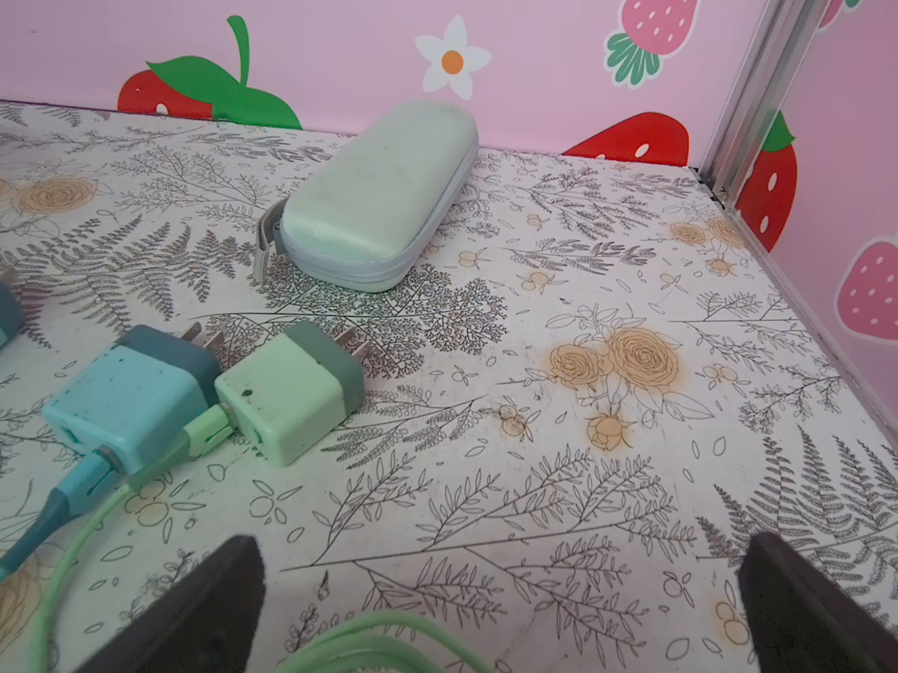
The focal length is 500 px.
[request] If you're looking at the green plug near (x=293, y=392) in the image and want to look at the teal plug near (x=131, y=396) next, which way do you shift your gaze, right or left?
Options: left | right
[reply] left
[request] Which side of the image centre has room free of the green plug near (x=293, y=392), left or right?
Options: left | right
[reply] right
